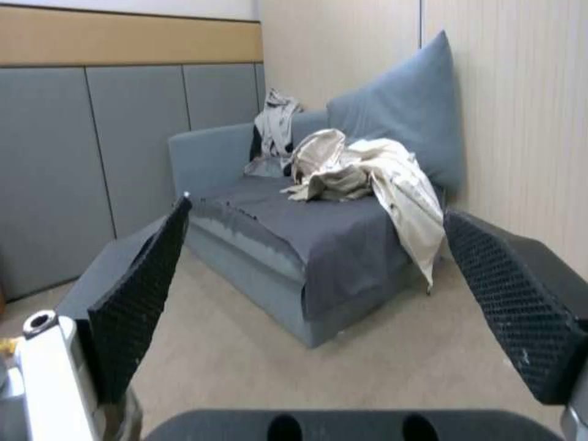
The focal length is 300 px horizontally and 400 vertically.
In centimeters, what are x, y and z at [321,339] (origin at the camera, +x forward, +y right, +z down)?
(91.0, 8.6, 26.4)

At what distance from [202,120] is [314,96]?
75.3cm

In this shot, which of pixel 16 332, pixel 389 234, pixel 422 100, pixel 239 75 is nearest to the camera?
pixel 389 234

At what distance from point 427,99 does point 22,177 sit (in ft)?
6.379

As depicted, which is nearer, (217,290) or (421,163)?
(421,163)

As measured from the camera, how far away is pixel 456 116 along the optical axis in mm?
1087

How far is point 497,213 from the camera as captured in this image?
3.536 feet

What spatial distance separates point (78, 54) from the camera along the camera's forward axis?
1.577 metres

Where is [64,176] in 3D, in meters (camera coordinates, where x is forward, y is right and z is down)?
(1.623, -1.248, -0.193)

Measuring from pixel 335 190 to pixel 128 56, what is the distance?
4.588 feet

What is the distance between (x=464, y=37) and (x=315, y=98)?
85.3 cm

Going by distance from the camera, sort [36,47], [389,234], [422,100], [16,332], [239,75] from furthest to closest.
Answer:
[239,75] → [36,47] → [16,332] → [422,100] → [389,234]

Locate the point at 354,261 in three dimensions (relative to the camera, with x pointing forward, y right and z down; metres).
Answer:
(0.887, 0.182, 0.086)

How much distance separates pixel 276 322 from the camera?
1.064 m

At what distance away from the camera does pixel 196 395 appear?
815 mm

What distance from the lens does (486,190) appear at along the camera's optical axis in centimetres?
109.7

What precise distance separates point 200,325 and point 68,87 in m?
1.263

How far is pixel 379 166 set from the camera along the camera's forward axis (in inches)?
41.86

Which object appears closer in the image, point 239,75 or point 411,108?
point 411,108

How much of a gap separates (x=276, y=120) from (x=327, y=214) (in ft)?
3.110

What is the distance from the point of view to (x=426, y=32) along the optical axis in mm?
1182

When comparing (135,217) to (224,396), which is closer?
(224,396)

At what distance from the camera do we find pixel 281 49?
6.427 feet
